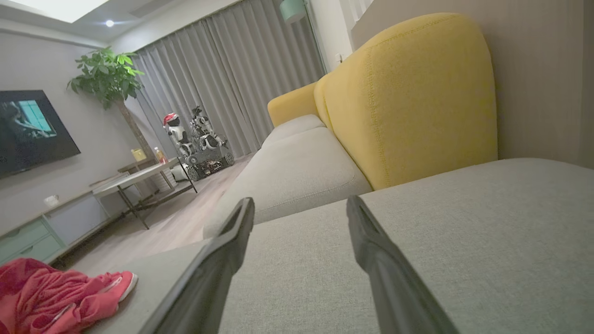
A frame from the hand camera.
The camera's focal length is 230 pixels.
<question>How far does the camera sit from the point at 265,13 (m)? A rough figure will do. Digits only.</question>
<answer>3.2</answer>
<question>Check if the point at 294,141 is closer to camera than the point at 443,93.</question>
<answer>No</answer>
<question>Check the photo: how much farther is the point at 220,103 than the point at 380,95 (m)? A rough figure will do. Digits only.</question>
<answer>3.1</answer>
<question>Depth estimate for the point at 331,122, please. In m, please. A rough figure will do. Digits only.</question>
<answer>1.5</answer>
